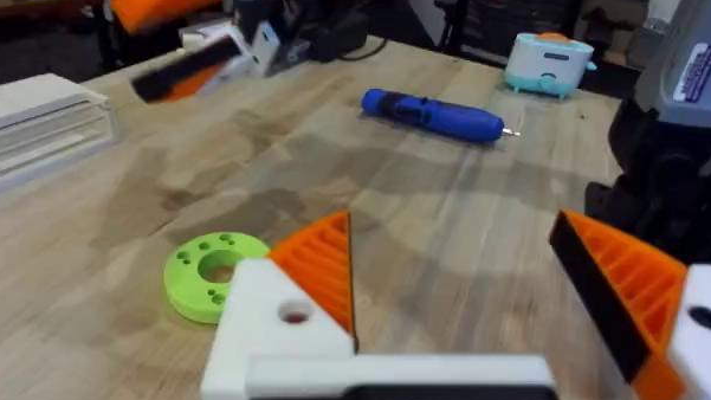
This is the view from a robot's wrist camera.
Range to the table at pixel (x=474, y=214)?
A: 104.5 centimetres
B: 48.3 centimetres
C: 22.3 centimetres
B
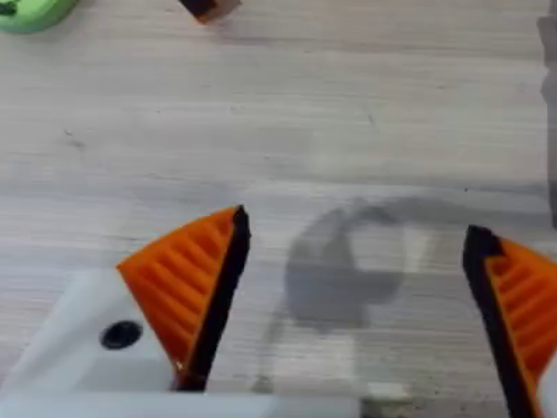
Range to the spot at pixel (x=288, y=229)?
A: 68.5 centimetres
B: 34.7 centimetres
B
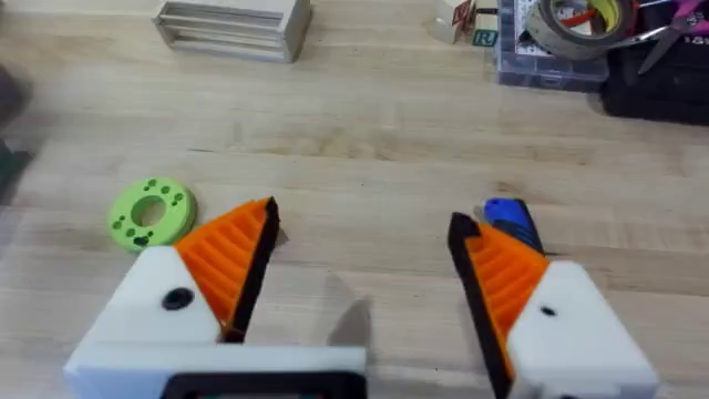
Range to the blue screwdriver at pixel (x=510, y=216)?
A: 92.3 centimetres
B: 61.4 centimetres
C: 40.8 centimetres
C
